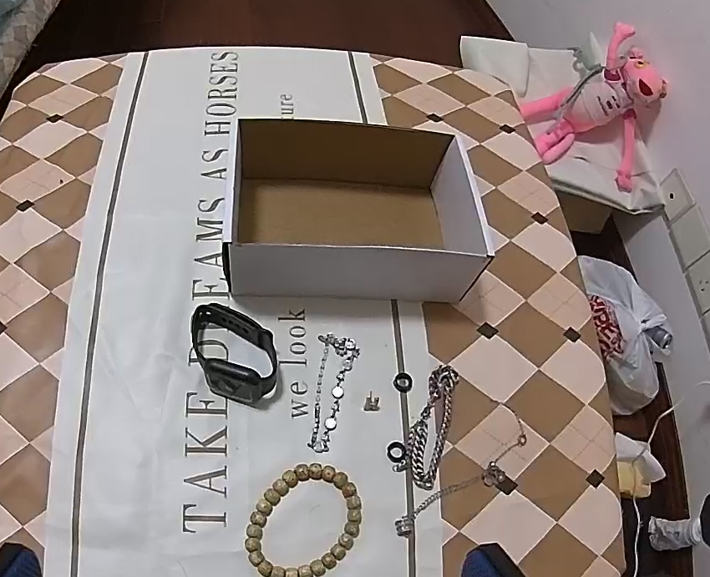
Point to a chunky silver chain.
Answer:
(433, 428)

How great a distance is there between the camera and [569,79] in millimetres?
1029

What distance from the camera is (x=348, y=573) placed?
294 mm

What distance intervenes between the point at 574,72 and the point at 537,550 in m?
1.057

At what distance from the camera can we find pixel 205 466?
0.310 m

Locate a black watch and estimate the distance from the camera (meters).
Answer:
(236,366), 0.315 meters

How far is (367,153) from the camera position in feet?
1.367

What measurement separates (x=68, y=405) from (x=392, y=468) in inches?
9.10

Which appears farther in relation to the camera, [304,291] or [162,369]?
[304,291]

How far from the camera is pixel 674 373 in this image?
2.797 ft

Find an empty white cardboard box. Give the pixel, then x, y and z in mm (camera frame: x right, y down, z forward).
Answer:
(357,211), at (4, -65, 432)

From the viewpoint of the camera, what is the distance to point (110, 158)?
42.4cm

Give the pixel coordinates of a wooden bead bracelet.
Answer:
[305, 524]

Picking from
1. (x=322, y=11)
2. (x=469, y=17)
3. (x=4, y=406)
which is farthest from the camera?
(x=469, y=17)

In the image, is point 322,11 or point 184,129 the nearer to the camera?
point 184,129

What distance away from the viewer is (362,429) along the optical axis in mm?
343

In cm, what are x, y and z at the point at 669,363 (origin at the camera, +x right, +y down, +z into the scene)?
(62.7, 10.6, 86.9)

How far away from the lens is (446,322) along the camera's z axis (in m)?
0.398

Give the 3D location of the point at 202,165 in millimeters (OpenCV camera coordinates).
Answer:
(-129, -113, 434)

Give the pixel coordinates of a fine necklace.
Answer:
[466, 487]

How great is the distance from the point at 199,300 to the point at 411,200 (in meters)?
0.203

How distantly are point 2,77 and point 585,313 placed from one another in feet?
2.393

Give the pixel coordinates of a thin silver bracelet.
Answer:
[332,391]
